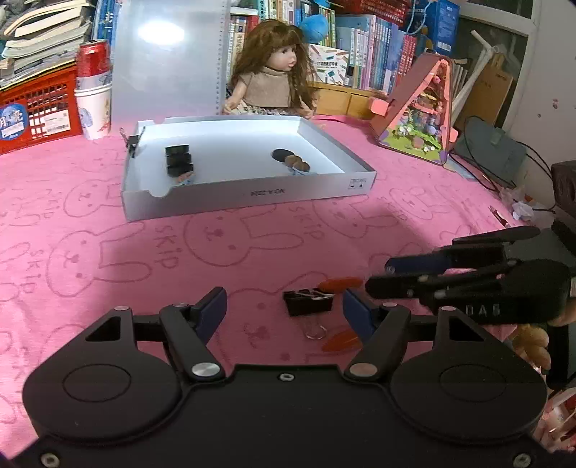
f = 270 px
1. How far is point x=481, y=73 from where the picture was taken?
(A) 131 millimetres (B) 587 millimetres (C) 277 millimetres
(B) 587 millimetres
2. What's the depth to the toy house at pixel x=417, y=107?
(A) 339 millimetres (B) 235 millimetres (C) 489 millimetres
(C) 489 millimetres
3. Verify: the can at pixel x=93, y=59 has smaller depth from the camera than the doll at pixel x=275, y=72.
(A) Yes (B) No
(A) Yes
